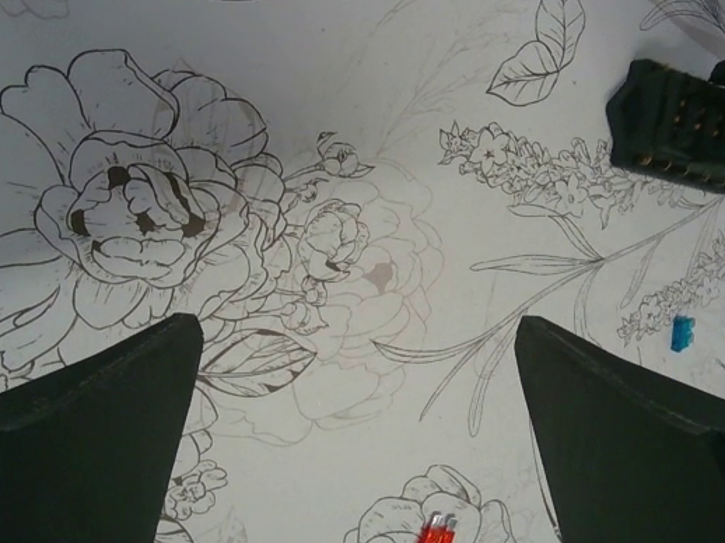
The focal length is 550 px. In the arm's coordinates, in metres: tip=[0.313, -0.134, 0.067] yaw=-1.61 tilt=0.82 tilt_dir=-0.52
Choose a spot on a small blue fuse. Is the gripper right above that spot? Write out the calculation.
Small blue fuse: at (683, 326)
Where the gripper would land: (271, 281)
Gap right in the image ~ 0.245 m
Gap up in the image ~ -0.051 m
Image right, in the arm's axes = (cos(yaw), sin(yaw)) = (cos(-1.61), sin(-1.61)) = (-0.039, -0.999)
Image up, in the arm's axes = (-sin(yaw), cos(yaw)) = (0.999, -0.039)
Move = gap right * image right + gap up * image up = 0.245 * (-0.039, -0.999) + (-0.051) * (0.999, -0.039) = (-0.061, -0.243) m
Target = tip + move = (0.313, -0.134) + (-0.061, -0.243) = (0.252, -0.377) m
Distance to move = sqrt((-0.061)**2 + (-0.243)**2) = 0.251 m
Lined up (within 0.02 m)? 0.251 >= 0.02, so no
